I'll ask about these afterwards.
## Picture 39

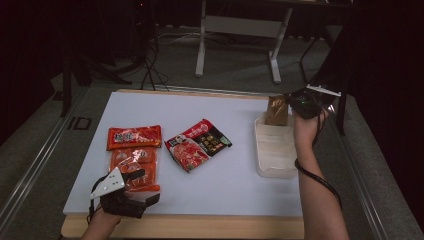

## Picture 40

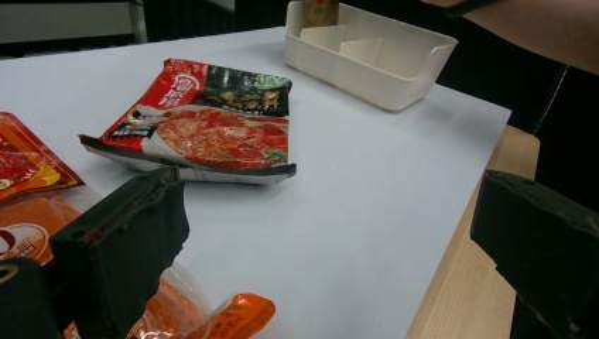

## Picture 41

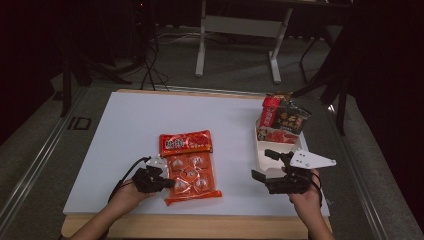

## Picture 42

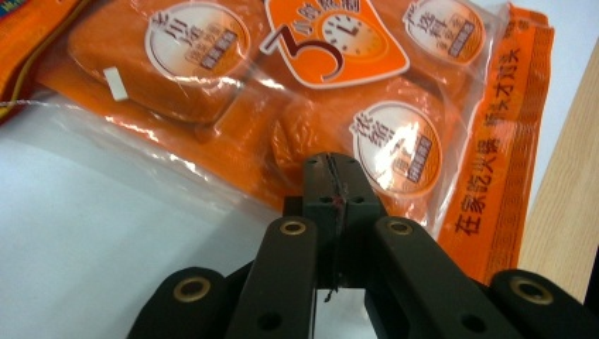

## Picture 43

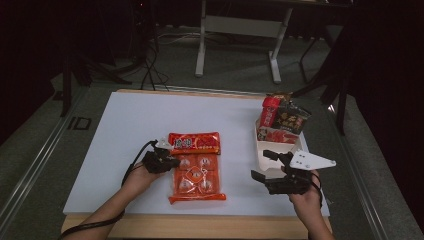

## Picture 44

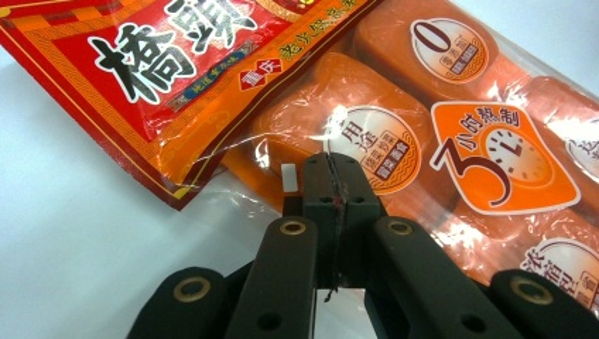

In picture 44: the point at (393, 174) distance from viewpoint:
9.3 centimeters
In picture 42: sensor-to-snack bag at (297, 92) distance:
9.8 centimeters
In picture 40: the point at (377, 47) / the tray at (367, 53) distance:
3.3 centimeters
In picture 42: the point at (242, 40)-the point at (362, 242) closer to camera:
the point at (362, 242)
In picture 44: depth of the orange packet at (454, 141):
9.9 centimeters
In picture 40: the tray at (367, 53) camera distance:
48.8 centimeters
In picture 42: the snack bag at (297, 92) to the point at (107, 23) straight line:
6.2 centimeters
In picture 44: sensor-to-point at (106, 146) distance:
10.1 centimeters
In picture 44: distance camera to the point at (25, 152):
11.3 centimeters
